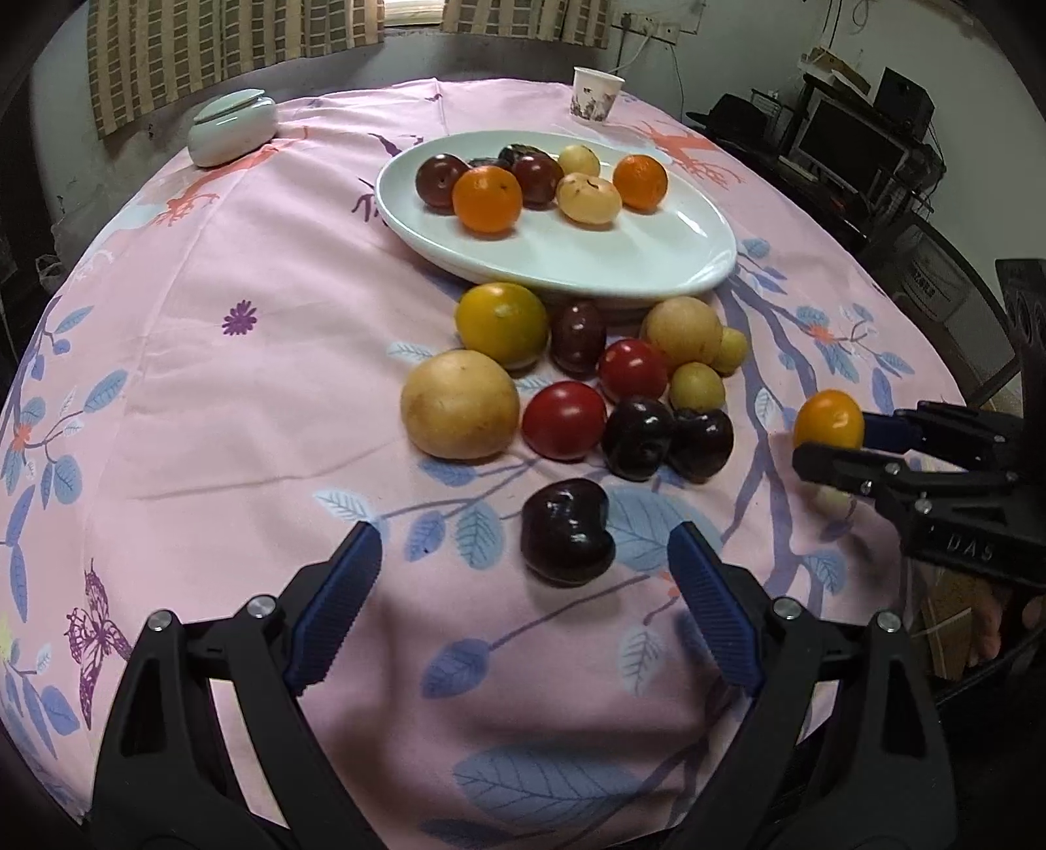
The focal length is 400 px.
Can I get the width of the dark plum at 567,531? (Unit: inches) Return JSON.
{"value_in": 1.1}
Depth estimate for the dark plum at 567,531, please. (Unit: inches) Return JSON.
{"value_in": 4.8}
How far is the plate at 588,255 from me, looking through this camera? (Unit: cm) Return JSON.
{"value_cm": 24.0}
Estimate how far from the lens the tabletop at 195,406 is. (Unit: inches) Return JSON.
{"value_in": 6.0}
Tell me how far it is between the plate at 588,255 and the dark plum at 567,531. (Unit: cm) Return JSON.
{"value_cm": 18.4}
